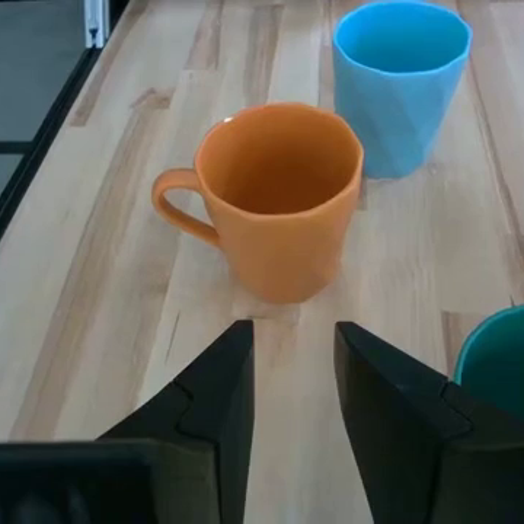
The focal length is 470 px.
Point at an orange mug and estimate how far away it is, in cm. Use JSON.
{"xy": [278, 197], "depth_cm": 30.7}
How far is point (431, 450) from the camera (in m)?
0.063
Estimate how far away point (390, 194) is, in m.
0.349
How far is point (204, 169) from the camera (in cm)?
25.0
